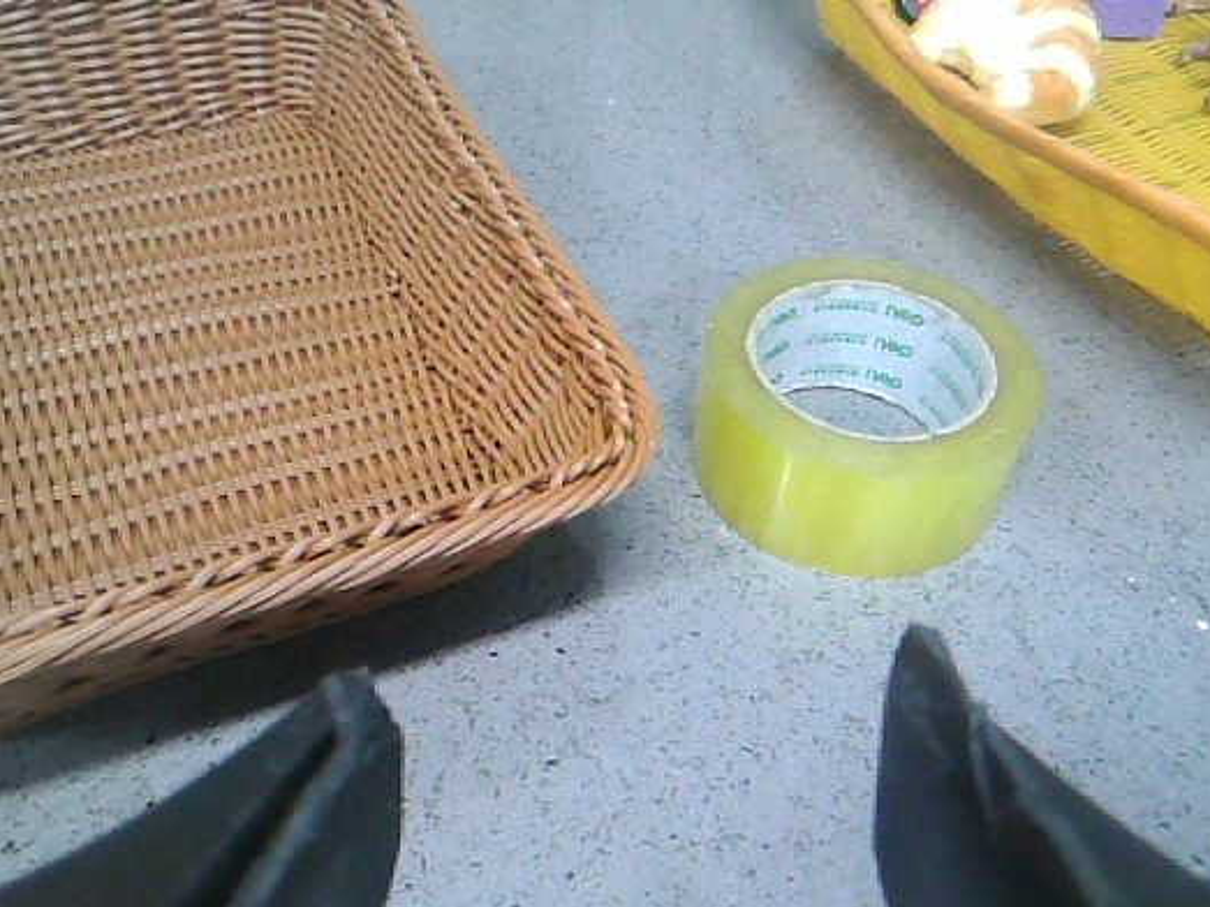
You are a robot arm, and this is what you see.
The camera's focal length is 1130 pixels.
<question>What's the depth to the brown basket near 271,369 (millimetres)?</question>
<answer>394 mm</answer>
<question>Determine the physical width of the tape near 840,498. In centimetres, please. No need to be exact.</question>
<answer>10 cm</answer>
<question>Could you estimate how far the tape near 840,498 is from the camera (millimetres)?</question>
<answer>343 mm</answer>
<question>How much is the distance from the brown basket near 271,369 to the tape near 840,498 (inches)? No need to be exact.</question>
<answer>8 in</answer>
